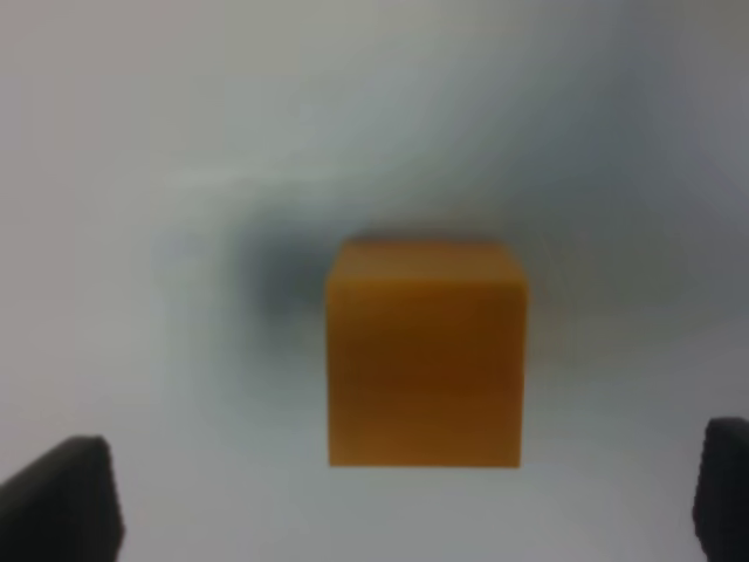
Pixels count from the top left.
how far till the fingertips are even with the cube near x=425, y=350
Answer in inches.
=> 0.9 inches
